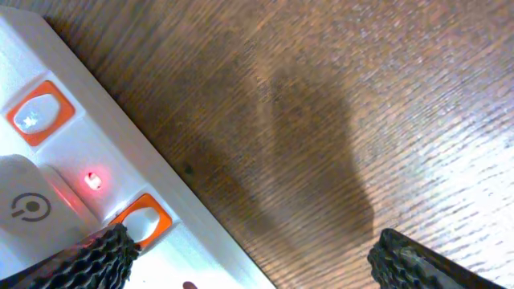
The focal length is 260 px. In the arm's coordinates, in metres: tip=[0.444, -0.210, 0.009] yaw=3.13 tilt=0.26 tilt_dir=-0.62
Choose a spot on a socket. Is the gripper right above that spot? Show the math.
Socket: pixel (55, 152)
Where the gripper would land: (263, 214)
Offset right in the picture ≈ -0.072 m
Offset up in the picture ≈ 0.030 m
Picture right, in the arm's axes = (cos(yaw), sin(yaw)) = (cos(3.13), sin(3.13)) = (-1.000, 0.012)
Picture up, in the arm's axes = (-sin(yaw), cos(yaw)) = (-0.012, -1.000)
Move = offset right · picture right + offset up · picture up = -0.072 · (-1.000, 0.012) + 0.030 · (-0.012, -1.000) = (0.072, -0.031) m
Goal = tip + move = (0.444, -0.210) + (0.072, -0.031) = (0.516, -0.241) m
Length of the move = √(0.072² + (-0.031)²) = 0.078 m
Lined up (within 0.02 m)? 0.078 ≥ 0.02, so no
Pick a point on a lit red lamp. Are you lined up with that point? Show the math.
Lit red lamp: pixel (95, 180)
Where the gripper would land: (263, 214)
Offset right in the picture ≈ -0.058 m
Offset up in the picture ≈ 0.020 m
Picture right, in the arm's axes = (cos(yaw), sin(yaw)) = (cos(3.13), sin(3.13)) = (-1.000, 0.012)
Picture up, in the arm's axes = (-sin(yaw), cos(yaw)) = (-0.012, -1.000)
Move = offset right · picture right + offset up · picture up = -0.058 · (-1.000, 0.012) + 0.020 · (-0.012, -1.000) = (0.058, -0.021) m
Goal = tip + move = (0.444, -0.210) + (0.058, -0.021) = (0.502, -0.231) m
Length of the move = √(0.058² + (-0.021)²) = 0.062 m
Lined up (within 0.02 m)? 0.062 ≥ 0.02, so no
